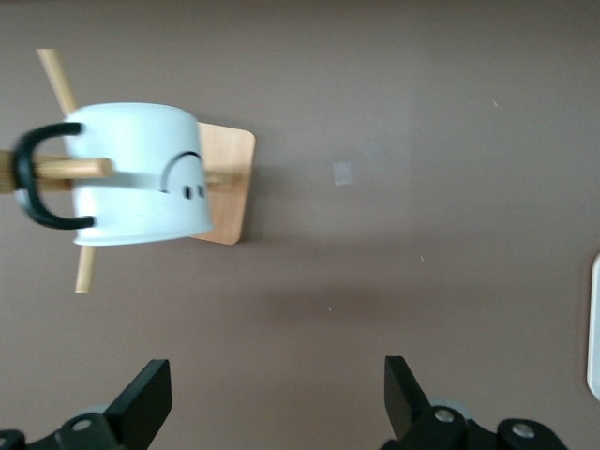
**Question:** What is the depth value of the cup at [153, 201]? Don't use digits.
**Answer:** Twenty-three centimetres

**Question:** What is the projected distance from the fingertips to the wooden block at [228, 147] along the approach direction? Don't use digits.
**Answer:** Thirty-five centimetres

**Question:** Would you need to slide right to line up with the wooden block at [228, 147]?
**Answer:** No

